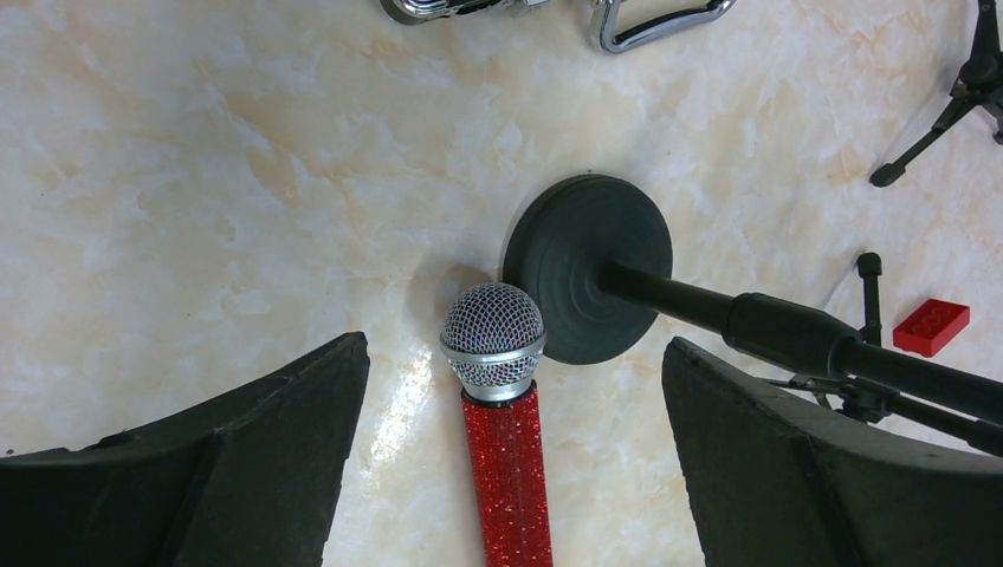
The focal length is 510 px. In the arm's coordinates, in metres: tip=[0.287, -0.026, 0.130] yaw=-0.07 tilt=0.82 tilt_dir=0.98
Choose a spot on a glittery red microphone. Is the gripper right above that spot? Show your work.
Glittery red microphone: at (492, 337)
Going straight down, the gripper lands at: (398, 283)
Error right in the picture ≈ 0.028 m
Error up in the picture ≈ -0.019 m
Picture right, in the arm's axes = (cos(yaw), sin(yaw)) = (cos(-0.07), sin(-0.07)) = (0.998, -0.070)
Picture up, in the arm's axes = (-sin(yaw), cos(yaw)) = (0.070, 0.998)
Move = error right · picture right + error up · picture up = 0.028 · (0.998, -0.070) + (-0.019) · (0.070, 0.998) = (0.027, -0.021) m
Goal = tip + move = (0.287, -0.026) + (0.027, -0.021) = (0.314, -0.047) m
Distance to move = √(0.027² + (-0.021)²) = 0.034 m
Lined up (within 0.02 m)? 0.034 ≥ 0.02, so no
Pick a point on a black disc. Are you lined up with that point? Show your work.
Black disc: at (590, 225)
Going straight down, the gripper lands at: (398, 283)
Error right in the picture ≈ 0.099 m
Error up in the picture ≈ 0.027 m
Picture right, in the arm's axes = (cos(yaw), sin(yaw)) = (cos(-0.07), sin(-0.07)) = (0.998, -0.070)
Picture up, in the arm's axes = (-sin(yaw), cos(yaw)) = (0.070, 0.998)
Move = error right · picture right + error up · picture up = 0.099 · (0.998, -0.070) + 0.027 · (0.070, 0.998) = (0.101, 0.020) m
Goal = tip + move = (0.287, -0.026) + (0.101, 0.020) = (0.388, -0.006) m
Distance to move = √(0.101² + 0.020²) = 0.103 m
Lined up (within 0.02 m)? 0.103 ≥ 0.02, so no
